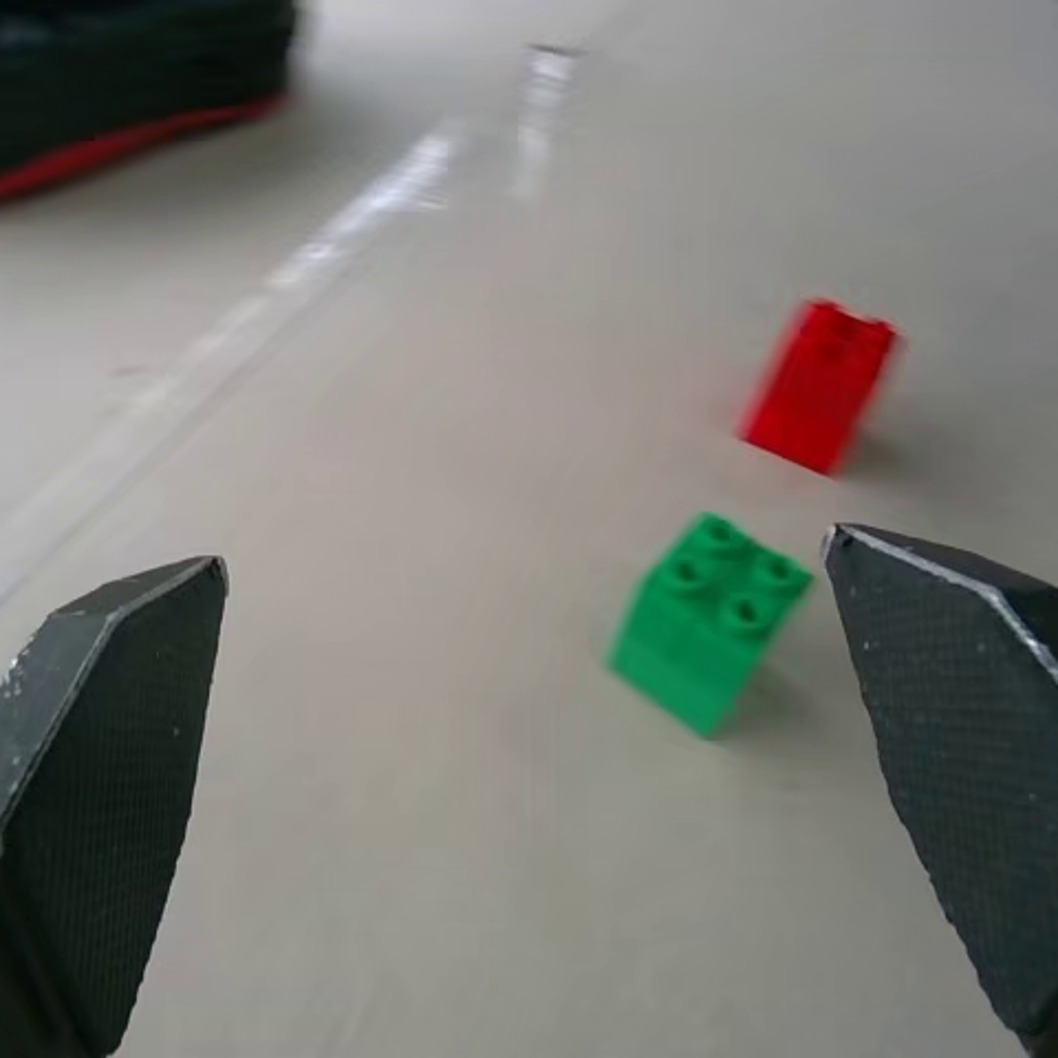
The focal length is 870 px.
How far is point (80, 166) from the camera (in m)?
0.36
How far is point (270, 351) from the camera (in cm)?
30.0
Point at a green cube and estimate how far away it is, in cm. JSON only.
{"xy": [710, 620], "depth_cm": 19.1}
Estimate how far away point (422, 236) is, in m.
0.35
